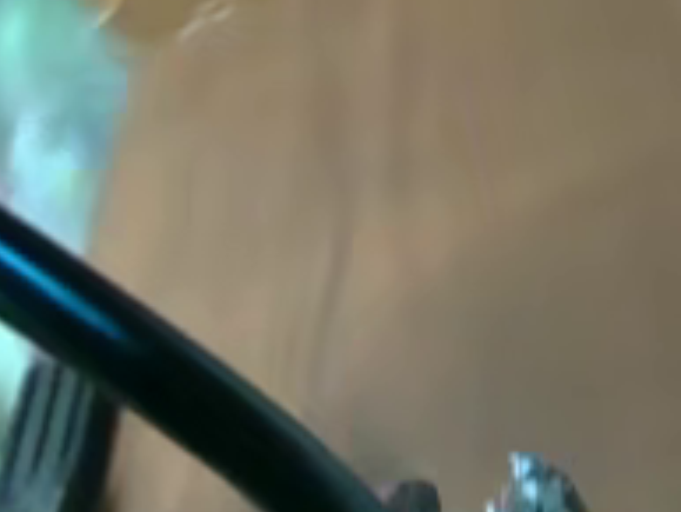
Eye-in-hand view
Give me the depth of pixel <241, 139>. 0.812 meters
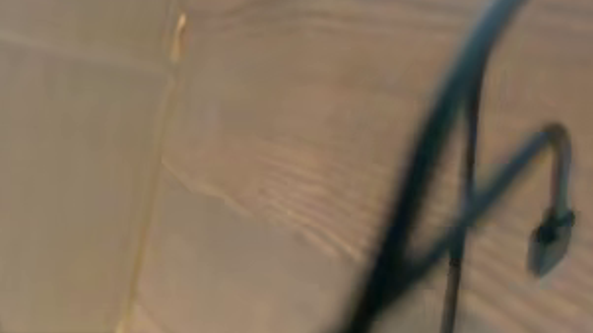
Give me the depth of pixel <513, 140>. 0.410 meters
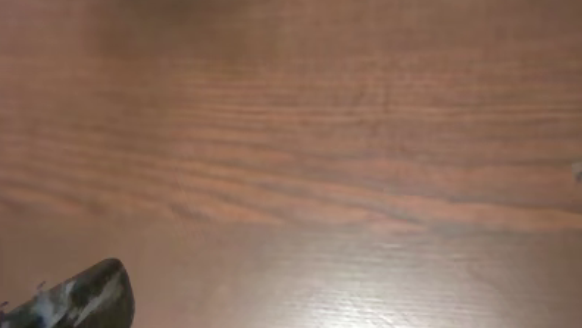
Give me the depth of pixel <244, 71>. 0.386 meters
